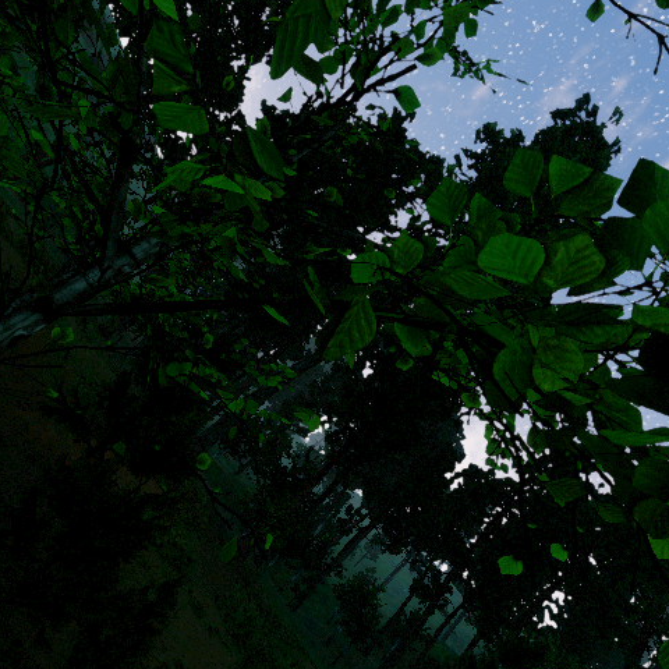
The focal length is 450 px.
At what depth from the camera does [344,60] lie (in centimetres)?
452

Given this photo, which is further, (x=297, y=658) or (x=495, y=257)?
(x=297, y=658)

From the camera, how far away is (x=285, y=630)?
94.9 ft

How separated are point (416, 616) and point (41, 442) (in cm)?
5259

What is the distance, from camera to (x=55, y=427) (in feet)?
73.6

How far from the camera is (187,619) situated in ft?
64.7

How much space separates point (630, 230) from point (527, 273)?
2.56 feet

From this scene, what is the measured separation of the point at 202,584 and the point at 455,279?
2788 centimetres

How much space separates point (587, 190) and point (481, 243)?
72 cm

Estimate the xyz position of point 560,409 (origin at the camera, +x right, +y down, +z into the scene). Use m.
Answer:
(0.98, 0.32, 1.90)

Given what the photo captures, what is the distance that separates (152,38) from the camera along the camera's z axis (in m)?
3.56

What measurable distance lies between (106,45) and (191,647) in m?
21.4

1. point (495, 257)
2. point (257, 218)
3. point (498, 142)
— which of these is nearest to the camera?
point (495, 257)

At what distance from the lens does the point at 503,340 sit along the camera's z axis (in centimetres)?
200

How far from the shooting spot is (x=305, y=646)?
34.6 m

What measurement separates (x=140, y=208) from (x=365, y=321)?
4.76 metres

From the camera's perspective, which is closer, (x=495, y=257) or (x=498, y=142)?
(x=495, y=257)

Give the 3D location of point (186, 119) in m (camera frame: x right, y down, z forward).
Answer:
(-0.68, -0.99, 2.07)

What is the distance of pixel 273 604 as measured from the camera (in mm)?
32385

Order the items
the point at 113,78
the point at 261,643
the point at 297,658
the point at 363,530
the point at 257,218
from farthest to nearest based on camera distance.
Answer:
1. the point at 363,530
2. the point at 297,658
3. the point at 261,643
4. the point at 257,218
5. the point at 113,78

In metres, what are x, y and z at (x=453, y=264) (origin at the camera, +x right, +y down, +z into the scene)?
(0.87, -0.51, 3.21)

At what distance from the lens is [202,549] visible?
86.0ft
